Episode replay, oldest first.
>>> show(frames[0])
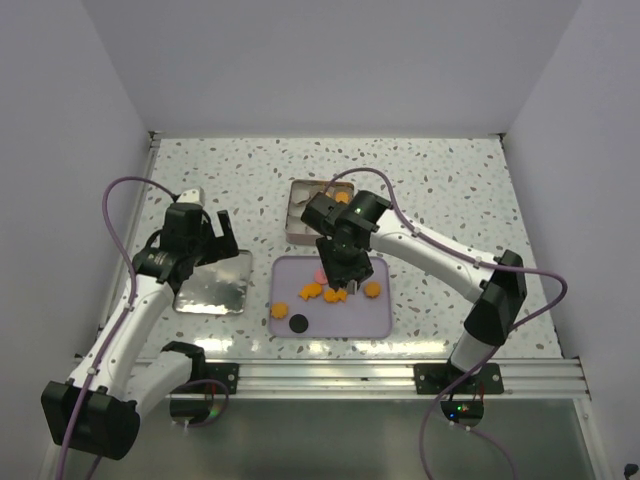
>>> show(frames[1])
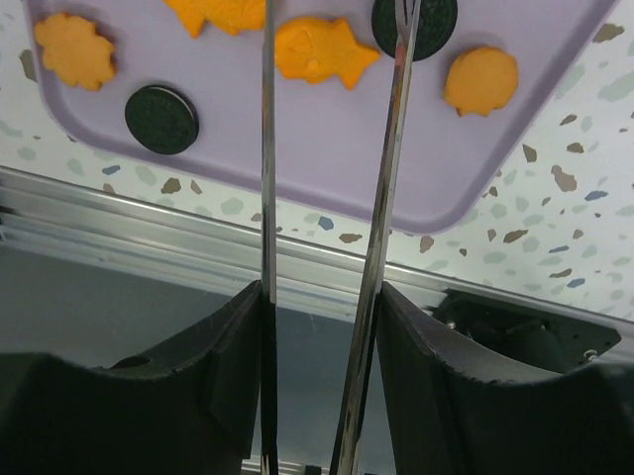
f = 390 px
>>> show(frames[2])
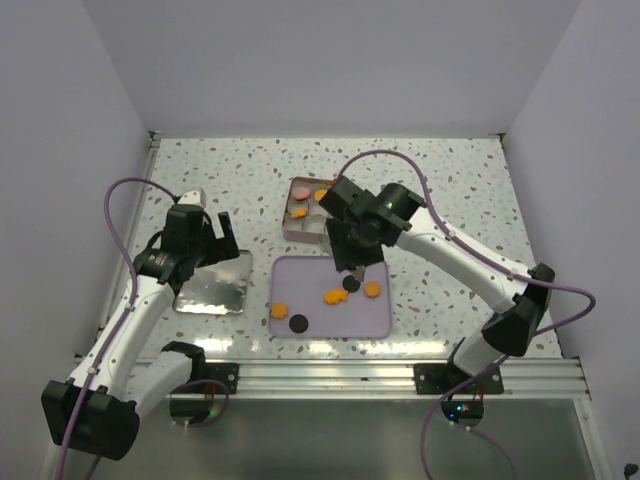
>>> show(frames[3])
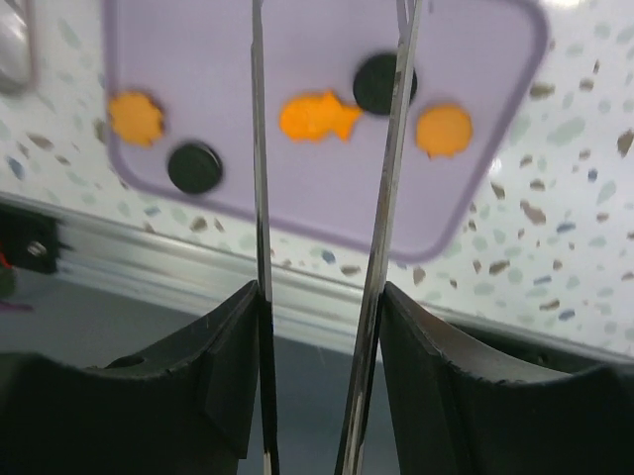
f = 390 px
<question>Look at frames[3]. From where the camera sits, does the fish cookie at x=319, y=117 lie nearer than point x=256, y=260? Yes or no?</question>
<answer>Yes.</answer>
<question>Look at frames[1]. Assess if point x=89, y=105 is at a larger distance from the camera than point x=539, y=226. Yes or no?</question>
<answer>No.</answer>
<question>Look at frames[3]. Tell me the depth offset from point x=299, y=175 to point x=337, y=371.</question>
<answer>12.0cm.</answer>
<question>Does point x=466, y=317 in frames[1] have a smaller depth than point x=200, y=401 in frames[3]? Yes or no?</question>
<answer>No.</answer>
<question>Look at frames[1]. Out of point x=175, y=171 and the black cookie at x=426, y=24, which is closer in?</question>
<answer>The black cookie at x=426, y=24.</answer>
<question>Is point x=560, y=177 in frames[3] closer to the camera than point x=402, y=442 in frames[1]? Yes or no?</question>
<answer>No.</answer>
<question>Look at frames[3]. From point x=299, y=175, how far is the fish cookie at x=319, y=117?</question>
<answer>5.8cm.</answer>
